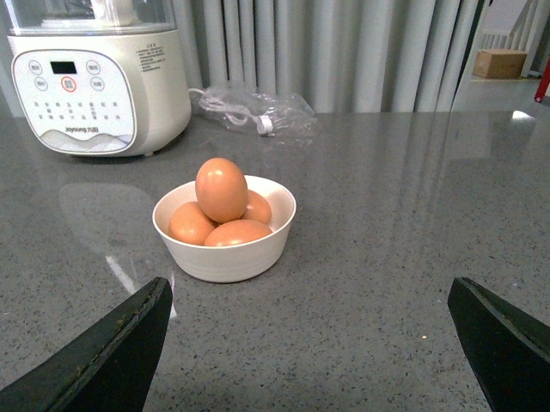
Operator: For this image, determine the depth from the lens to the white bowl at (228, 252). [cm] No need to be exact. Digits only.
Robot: 24
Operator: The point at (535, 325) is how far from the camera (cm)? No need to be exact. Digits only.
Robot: 8
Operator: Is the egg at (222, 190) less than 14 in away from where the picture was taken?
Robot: Yes
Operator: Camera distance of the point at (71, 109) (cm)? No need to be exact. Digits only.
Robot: 43
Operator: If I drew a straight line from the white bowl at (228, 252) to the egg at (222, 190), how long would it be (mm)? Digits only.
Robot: 51
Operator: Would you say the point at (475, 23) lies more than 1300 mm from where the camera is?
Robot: No
